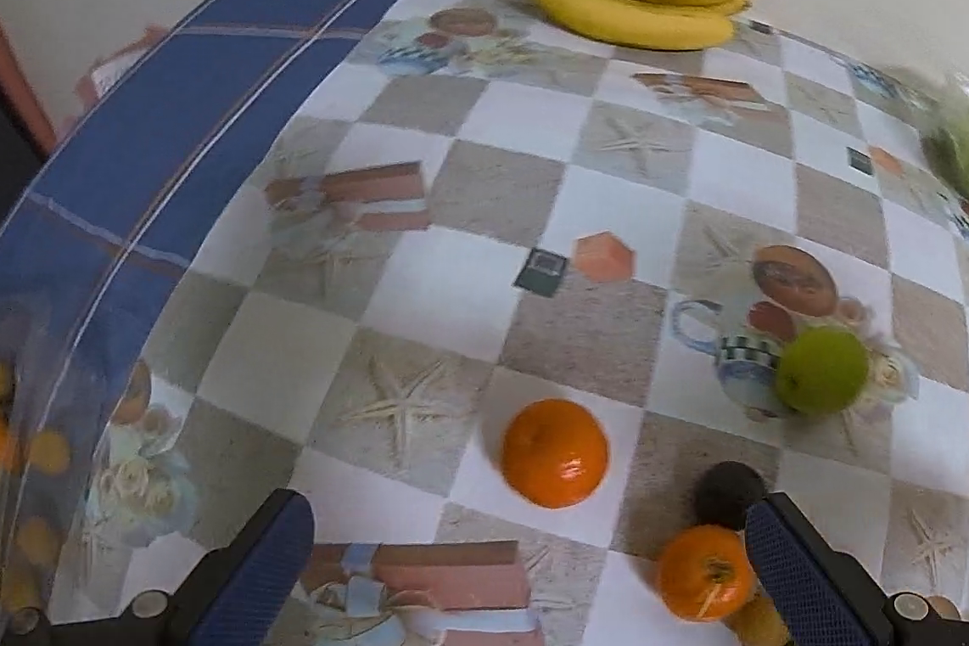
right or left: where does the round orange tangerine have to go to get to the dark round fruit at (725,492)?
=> right
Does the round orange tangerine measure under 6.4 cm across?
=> yes
